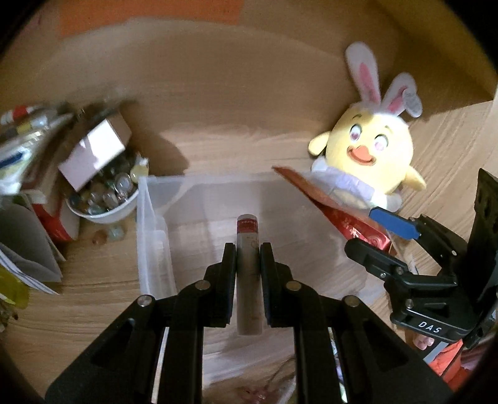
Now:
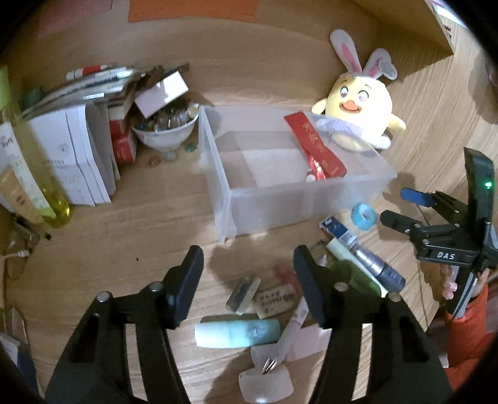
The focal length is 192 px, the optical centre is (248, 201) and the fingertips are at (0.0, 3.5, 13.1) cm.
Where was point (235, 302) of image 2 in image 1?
out of view
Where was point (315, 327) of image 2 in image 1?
out of view
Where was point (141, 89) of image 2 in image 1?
[63, 150]
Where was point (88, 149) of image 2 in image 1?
[6, 258]
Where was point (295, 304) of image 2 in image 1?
out of view
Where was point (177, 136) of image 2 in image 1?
[118, 215]
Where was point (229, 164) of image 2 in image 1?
[188, 250]
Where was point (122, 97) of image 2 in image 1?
[33, 181]
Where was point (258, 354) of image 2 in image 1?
out of view
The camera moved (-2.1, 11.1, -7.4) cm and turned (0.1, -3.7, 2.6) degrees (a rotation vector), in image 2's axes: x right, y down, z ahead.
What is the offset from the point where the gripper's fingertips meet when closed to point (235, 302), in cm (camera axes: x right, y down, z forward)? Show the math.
Same point in image 1: out of view, so can't triangulate
Depth ≈ 13.7 cm
Right of the camera ≈ -1.1 cm
Down from the camera ≈ 8.1 cm
From the fingertips = (right, down, depth) − fingertips = (-1.1, 8.1, 13.7) − (0.0, 3.5, 13.1) = (-1.1, 4.6, 0.6) cm
Between the fingers? no
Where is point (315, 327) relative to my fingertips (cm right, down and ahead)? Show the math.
Same point in image 1: out of view, so can't triangulate
Depth ≈ 13.7 cm
Right of the camera ≈ 6.0 cm
Down from the camera ≈ 11.3 cm
From the fingertips = (right, down, depth) − fingertips = (6.0, 11.3, 13.7) − (0.0, 3.5, 13.1) = (6.0, 7.8, 0.6) cm
Between the fingers? no
